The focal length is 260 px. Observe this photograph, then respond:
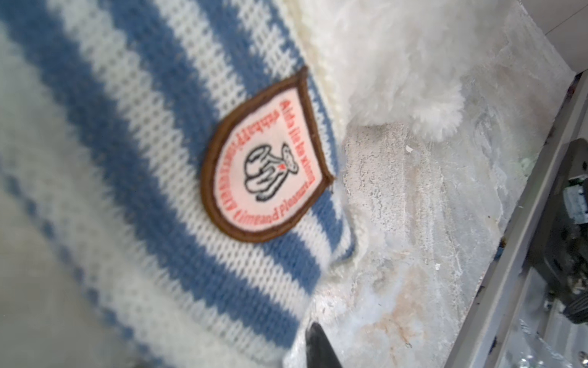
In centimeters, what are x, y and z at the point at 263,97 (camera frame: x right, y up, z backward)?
(-0.8, 1.9, -6.2)

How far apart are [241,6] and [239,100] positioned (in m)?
0.02

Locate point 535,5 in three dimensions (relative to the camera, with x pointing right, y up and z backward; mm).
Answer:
(388, 269, -438)

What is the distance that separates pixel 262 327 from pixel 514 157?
0.31m

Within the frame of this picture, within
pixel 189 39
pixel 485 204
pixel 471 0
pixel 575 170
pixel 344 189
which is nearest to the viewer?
pixel 189 39

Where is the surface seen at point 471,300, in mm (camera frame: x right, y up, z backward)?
(126, -78, -186)

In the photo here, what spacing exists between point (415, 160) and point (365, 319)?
0.12m

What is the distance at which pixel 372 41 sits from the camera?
0.297 feet

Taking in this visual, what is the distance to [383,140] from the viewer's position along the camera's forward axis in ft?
0.65

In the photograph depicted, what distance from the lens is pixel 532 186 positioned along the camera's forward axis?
10.19 inches

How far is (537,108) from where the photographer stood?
1.049ft

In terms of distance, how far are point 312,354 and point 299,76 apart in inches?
2.94

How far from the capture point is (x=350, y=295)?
5.82 inches

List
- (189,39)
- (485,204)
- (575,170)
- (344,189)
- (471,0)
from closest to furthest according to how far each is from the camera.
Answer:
(189,39) → (471,0) → (344,189) → (485,204) → (575,170)

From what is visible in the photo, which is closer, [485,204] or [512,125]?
[485,204]

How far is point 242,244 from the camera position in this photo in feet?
0.20

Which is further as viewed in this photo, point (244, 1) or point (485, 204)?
point (485, 204)

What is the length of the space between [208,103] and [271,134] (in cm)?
1.6

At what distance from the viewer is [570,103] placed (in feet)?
1.18

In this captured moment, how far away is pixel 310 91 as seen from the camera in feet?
0.23

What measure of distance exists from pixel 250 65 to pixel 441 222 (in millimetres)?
190

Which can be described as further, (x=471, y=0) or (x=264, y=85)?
(x=471, y=0)

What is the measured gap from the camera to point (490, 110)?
27.5cm
